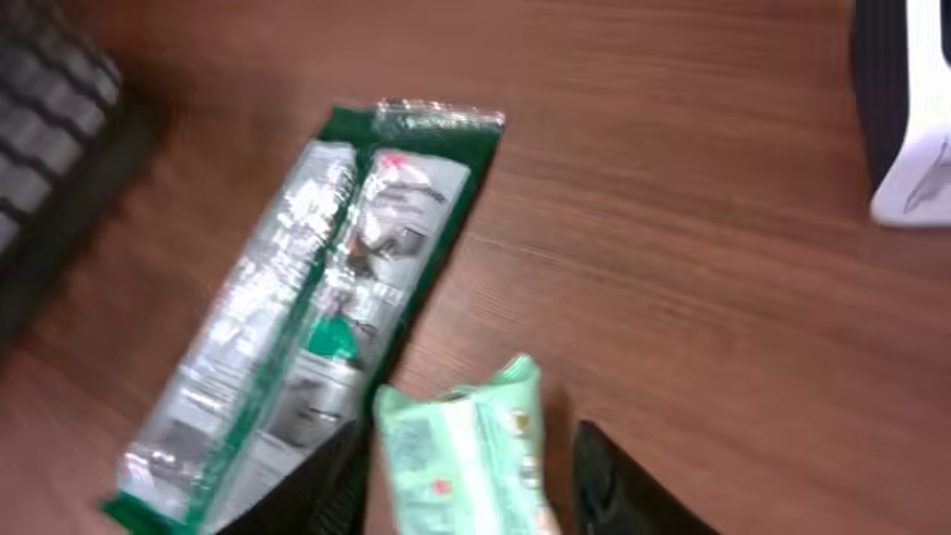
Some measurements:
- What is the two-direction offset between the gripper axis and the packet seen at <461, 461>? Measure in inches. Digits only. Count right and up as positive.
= -0.2, -3.3
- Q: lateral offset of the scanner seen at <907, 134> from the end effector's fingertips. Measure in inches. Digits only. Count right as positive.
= 6.2
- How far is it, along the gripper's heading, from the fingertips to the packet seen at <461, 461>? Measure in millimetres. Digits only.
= 76
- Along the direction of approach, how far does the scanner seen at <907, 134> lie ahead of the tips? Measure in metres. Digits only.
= 0.107
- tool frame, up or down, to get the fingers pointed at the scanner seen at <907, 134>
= up
